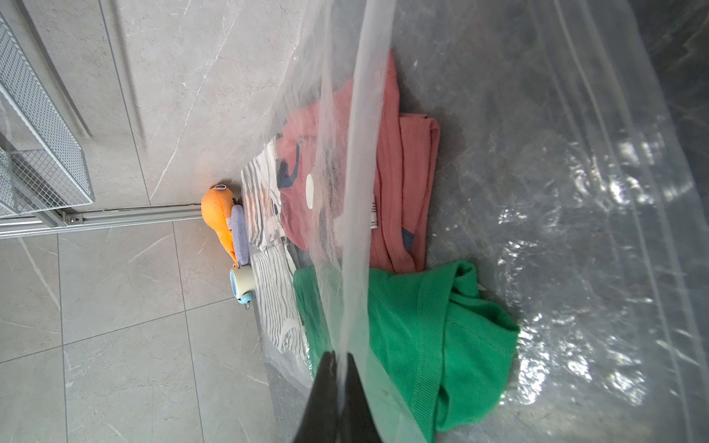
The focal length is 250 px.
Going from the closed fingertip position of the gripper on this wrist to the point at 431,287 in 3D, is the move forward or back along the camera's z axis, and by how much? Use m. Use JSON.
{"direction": "forward", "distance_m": 0.114}

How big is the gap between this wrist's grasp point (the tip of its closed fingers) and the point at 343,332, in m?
0.021

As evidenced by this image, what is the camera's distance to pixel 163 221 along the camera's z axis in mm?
744

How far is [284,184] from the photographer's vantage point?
41.6cm

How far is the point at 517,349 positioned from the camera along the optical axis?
0.565 feet

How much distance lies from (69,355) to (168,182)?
0.428 m

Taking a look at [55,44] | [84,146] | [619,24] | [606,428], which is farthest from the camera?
[84,146]

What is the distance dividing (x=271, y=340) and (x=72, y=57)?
0.569m

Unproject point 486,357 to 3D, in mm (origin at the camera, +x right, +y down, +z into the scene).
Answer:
(104, 92, 181)

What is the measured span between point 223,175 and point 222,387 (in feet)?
1.858

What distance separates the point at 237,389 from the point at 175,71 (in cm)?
77.3

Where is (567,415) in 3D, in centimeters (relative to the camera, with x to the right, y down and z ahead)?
(13.8, 11.2, 15.4)

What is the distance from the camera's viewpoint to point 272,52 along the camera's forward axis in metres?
0.380

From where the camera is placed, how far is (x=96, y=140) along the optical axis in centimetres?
44.5

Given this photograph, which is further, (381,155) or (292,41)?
(292,41)

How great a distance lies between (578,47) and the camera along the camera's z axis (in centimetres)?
13.2

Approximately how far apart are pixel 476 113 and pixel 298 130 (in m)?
0.256

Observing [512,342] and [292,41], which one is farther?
[292,41]

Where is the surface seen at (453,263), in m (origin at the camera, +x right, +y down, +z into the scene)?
(0.087, 0.031, 0.197)

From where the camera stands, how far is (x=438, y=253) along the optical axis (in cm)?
21.6

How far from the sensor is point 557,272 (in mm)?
150

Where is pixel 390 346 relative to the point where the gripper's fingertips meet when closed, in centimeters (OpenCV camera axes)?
(4.7, 6.9, 16.0)

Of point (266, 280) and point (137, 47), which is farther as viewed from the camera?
point (266, 280)

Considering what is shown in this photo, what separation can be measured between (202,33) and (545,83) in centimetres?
38.9

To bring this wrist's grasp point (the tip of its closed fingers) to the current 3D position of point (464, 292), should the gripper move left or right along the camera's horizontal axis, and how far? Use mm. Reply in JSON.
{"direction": "right", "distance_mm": 93}

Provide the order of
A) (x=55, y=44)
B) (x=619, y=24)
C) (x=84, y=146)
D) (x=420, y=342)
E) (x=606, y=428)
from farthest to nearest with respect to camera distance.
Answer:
(x=84, y=146), (x=55, y=44), (x=420, y=342), (x=606, y=428), (x=619, y=24)

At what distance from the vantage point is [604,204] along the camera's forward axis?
0.130m
